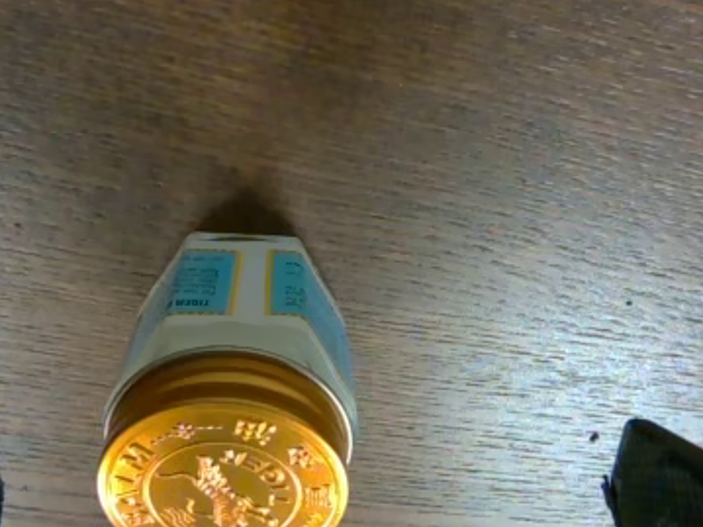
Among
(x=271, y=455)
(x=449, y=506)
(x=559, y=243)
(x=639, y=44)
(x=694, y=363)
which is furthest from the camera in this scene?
(x=449, y=506)

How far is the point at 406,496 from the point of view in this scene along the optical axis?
176 mm

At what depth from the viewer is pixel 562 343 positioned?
0.151 m

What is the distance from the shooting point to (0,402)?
0.484 feet

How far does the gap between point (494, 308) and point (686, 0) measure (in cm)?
7.0

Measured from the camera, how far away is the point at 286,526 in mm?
98

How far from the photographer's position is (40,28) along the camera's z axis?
0.105 metres

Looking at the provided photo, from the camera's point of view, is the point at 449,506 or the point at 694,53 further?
the point at 449,506

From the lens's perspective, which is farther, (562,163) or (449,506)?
(449,506)

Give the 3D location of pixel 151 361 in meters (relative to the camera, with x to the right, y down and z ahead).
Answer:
(-0.030, 0.015, 0.095)

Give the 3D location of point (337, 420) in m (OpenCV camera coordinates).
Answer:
(-0.002, 0.023, 0.097)

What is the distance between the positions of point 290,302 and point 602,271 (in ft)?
0.239

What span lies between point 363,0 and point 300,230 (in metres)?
0.046

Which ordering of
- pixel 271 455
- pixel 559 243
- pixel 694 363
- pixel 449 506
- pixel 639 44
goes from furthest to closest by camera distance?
pixel 449 506 → pixel 694 363 → pixel 559 243 → pixel 639 44 → pixel 271 455

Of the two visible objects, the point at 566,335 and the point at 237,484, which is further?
the point at 566,335

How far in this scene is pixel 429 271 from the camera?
0.451 feet

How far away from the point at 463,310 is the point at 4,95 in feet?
0.336

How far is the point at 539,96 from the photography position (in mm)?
119

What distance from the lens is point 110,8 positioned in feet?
0.342

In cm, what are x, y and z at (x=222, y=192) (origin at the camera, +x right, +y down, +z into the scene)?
(-2.6, -1.4, 12.4)

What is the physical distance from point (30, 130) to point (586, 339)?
127 mm

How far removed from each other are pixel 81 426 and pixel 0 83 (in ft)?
0.278

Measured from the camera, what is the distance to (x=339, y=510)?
9.8 cm
